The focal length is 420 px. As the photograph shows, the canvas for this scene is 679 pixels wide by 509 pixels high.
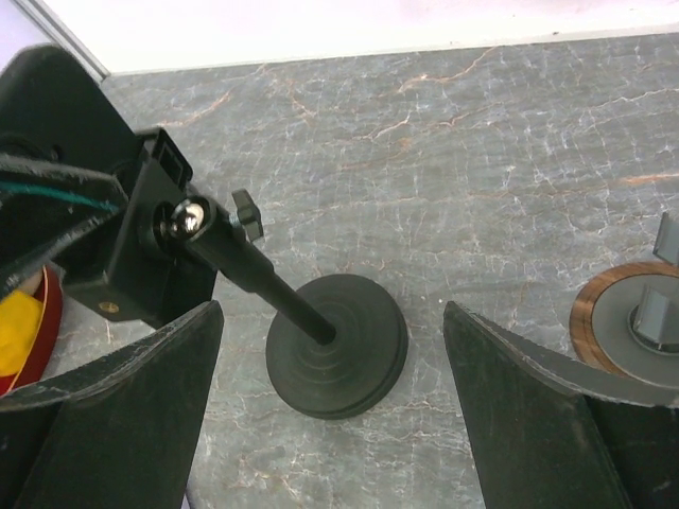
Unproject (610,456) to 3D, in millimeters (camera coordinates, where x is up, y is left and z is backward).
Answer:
(-29, -40, -60)

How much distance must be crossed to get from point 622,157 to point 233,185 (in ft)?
1.203

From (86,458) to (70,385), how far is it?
16 millimetres

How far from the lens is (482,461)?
0.371 feet

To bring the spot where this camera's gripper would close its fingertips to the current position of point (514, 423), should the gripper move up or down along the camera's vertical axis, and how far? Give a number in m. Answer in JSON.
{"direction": "down", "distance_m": 0.017}

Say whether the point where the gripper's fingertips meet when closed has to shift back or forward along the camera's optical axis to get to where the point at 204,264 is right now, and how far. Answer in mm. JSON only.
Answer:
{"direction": "forward", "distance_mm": 58}

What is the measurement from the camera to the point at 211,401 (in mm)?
336

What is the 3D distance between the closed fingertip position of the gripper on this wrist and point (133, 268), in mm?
85

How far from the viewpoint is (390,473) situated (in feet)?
0.864

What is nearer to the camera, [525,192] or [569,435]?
[569,435]

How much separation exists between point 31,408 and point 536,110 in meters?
0.407

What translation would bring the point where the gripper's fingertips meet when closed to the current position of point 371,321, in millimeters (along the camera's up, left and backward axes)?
(-27, -27, -153)

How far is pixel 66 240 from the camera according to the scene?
14.6cm

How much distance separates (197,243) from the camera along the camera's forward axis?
17.7 centimetres

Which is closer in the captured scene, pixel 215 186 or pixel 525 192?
pixel 525 192

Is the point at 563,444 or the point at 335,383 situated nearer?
the point at 563,444

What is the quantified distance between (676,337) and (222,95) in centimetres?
56.0

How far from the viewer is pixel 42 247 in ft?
0.460

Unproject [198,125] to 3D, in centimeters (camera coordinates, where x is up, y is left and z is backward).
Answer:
(17.5, 18.6, -55.5)

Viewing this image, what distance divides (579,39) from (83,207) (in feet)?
1.484

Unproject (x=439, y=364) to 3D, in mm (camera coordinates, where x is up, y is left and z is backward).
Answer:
(-75, -71, -287)

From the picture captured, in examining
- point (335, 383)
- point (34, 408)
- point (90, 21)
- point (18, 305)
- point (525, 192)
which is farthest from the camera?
point (90, 21)

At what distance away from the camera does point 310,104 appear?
49.0 centimetres

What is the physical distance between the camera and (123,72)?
29.89 inches

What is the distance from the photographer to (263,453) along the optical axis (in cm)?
29.9

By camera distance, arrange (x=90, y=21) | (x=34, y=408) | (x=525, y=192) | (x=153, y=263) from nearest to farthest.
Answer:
(x=34, y=408) → (x=153, y=263) → (x=525, y=192) → (x=90, y=21)

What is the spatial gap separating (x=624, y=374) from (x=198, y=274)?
0.805 feet
